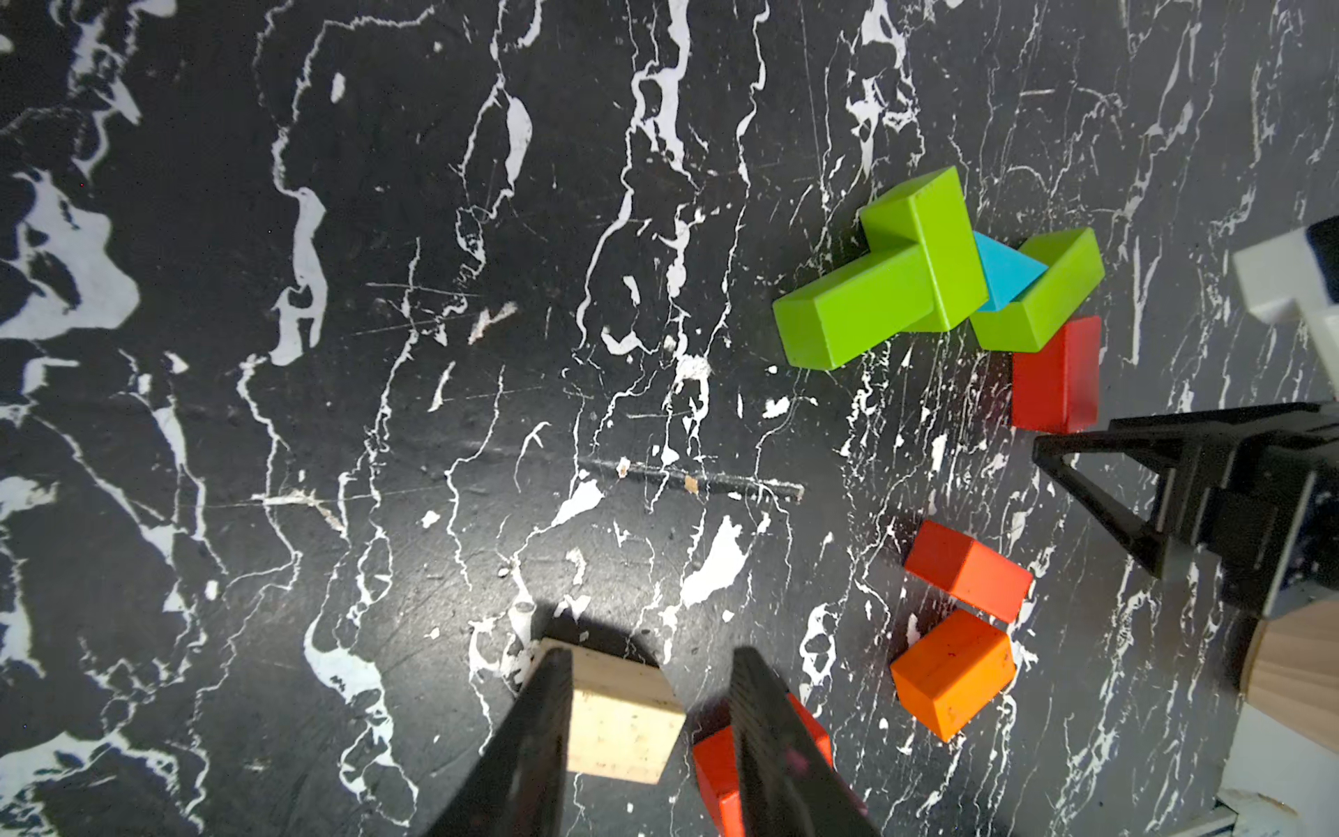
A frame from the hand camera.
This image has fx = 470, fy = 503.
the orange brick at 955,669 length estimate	0.065 m
